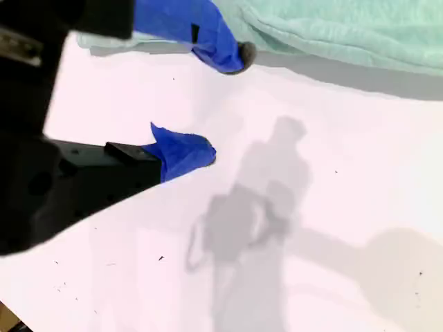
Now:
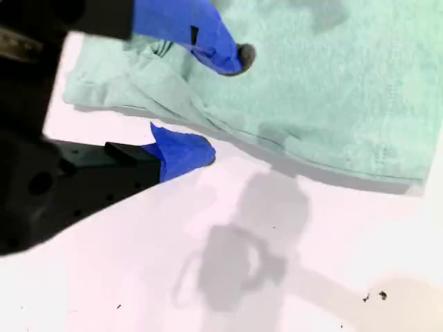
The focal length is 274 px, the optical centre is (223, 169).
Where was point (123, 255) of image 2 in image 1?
[160, 220]
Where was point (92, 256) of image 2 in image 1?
[125, 222]
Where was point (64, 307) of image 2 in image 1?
[100, 274]
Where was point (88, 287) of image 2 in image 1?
[123, 254]
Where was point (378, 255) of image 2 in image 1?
out of view
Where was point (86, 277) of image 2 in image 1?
[120, 244]
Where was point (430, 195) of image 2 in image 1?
out of view
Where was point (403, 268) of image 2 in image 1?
out of view
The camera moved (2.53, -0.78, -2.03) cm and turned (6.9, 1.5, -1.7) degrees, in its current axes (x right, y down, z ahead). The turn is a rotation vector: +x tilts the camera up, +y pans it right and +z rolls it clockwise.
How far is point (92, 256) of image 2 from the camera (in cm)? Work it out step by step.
Same point in image 1: (125, 222)
Lens distortion: small
With the camera's turn undone = (125, 222) rotated by (-6.9, -1.5, 1.7) degrees = (112, 255)
Shift in x = 112 - 92 = 20 px
Pixels from centre = 112 - 223 = -111 px
Depth = (focal length × move right - pixels from centre × move ahead) / shift = (274 × 2.53 - (-111) × (-2.03)) / 20 = (693.22 - 225.33) / 20 = 467.89 / 20 = 23.4 cm
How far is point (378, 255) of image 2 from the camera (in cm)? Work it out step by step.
Same point in image 1: out of view, so can't triangulate
Estimated depth ≈ 10.6 cm
